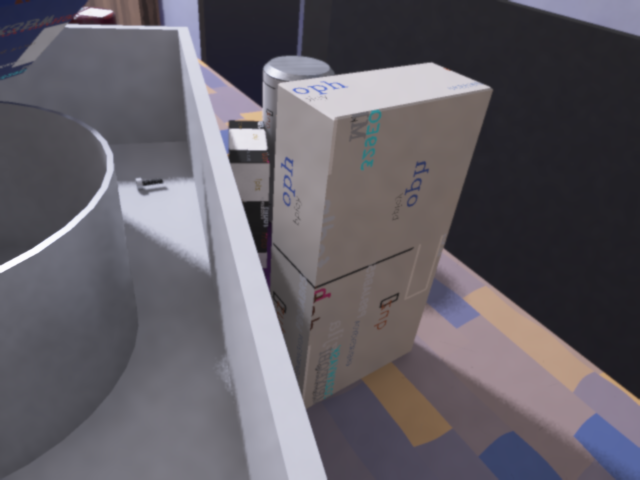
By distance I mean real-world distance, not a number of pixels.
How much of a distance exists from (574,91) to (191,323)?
1.638 feet

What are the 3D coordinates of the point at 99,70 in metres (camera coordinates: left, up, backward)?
(0.214, 0.164, -0.458)

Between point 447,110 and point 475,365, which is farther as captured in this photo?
point 475,365

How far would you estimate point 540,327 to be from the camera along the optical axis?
34.6 centimetres

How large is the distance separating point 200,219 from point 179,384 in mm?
170

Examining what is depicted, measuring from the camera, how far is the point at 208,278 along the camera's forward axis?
352mm

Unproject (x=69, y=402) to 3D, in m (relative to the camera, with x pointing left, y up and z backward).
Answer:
(0.126, -0.081, -0.237)

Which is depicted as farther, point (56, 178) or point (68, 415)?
point (56, 178)

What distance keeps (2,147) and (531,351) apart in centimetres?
38.0

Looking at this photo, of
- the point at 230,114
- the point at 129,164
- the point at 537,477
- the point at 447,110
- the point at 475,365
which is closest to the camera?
the point at 447,110

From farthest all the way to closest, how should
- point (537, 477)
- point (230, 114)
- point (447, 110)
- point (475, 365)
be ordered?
point (230, 114)
point (475, 365)
point (537, 477)
point (447, 110)

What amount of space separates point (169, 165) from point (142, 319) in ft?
0.698

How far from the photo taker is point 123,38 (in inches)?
17.63

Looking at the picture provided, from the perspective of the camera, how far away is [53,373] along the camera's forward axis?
0.721 feet

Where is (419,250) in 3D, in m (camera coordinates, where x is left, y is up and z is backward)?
(-0.052, -0.006, -0.249)

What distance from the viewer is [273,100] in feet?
1.138

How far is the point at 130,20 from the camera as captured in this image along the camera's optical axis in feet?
4.274

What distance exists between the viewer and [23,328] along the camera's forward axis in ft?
0.639

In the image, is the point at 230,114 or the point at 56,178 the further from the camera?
the point at 230,114

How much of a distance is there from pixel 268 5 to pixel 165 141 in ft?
7.721

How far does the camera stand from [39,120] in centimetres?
29.6

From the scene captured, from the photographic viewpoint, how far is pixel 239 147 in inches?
12.87

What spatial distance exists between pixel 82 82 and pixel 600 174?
568mm
